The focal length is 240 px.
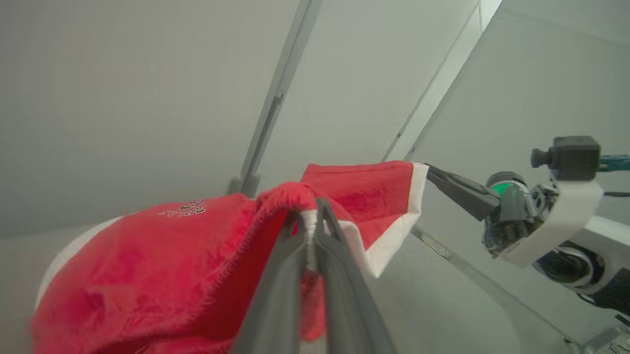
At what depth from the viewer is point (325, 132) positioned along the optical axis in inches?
34.97

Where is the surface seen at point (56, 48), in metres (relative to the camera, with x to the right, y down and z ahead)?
(-0.350, -0.190, 0.304)

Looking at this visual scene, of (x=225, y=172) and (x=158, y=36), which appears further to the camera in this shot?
(x=225, y=172)

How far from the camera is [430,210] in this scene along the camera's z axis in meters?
1.113

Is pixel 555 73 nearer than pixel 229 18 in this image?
No

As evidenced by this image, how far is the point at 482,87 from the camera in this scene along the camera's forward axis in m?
1.015

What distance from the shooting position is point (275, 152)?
775 mm

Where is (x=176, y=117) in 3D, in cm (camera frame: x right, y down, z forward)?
(-27.8, -14.3, 48.3)

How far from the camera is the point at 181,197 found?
59.8 cm

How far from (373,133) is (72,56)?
3.379ft

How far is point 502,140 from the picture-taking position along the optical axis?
94.0 centimetres

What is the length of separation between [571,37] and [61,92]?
1.433 metres

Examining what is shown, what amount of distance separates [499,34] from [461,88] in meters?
0.235

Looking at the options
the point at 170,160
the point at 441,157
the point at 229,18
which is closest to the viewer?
the point at 229,18

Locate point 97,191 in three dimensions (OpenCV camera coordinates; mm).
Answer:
(-410, 7, 444)

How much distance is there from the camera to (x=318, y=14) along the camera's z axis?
584 mm

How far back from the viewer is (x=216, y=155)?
61.2cm

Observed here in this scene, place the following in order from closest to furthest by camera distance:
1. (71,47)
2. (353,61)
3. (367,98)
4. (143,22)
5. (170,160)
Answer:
(71,47)
(143,22)
(170,160)
(353,61)
(367,98)

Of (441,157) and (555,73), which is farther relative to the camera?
(441,157)

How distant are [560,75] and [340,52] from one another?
0.807m

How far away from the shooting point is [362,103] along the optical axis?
3.098 ft

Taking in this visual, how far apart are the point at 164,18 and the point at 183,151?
0.256m

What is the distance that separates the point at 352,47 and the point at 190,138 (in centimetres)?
54.0
